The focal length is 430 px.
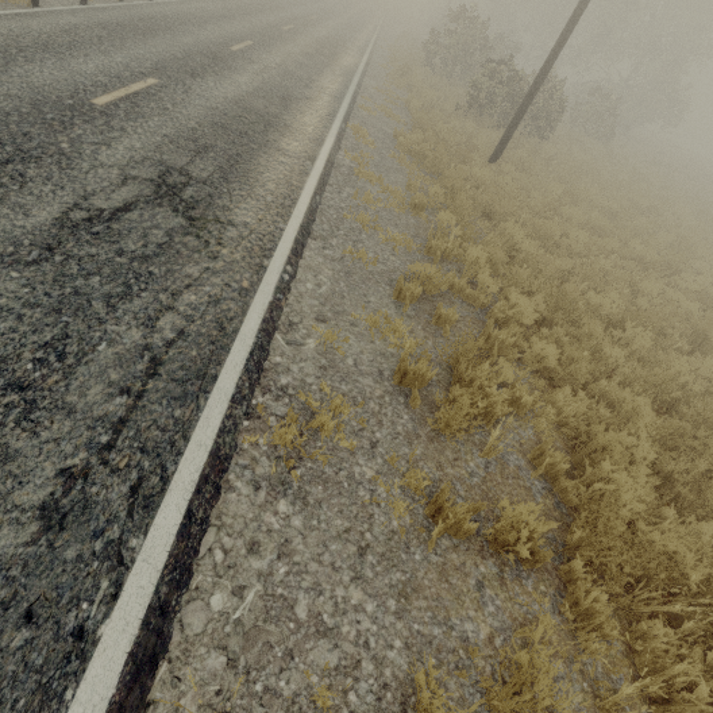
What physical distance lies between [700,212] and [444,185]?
1548 centimetres

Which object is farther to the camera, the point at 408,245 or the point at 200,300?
the point at 408,245

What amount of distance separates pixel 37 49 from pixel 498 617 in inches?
439

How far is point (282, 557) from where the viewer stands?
10.6 feet

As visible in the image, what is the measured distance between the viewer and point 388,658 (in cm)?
300

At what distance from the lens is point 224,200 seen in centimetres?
603

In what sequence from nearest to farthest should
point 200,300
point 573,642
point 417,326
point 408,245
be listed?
point 573,642, point 200,300, point 417,326, point 408,245

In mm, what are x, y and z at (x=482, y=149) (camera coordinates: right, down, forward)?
(4110, -6781, 13591)

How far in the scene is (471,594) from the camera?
3.49 meters

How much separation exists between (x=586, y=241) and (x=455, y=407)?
7.91m

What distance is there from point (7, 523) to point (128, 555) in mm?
709

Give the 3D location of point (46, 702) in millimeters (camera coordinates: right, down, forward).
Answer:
(-1504, 1669, 2233)

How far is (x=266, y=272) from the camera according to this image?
5.26 m

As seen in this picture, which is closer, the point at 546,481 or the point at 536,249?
the point at 546,481

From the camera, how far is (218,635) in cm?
277

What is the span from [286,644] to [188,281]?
343cm

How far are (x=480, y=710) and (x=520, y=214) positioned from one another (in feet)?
33.6

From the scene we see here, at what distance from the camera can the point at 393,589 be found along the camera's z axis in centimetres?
332

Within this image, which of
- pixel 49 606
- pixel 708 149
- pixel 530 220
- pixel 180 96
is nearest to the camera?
pixel 49 606

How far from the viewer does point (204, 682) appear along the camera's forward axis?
260cm

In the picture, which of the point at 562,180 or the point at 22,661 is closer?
the point at 22,661

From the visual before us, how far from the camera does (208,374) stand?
3.90m

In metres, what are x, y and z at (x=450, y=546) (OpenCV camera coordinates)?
(0.78, 1.56, 3.72)
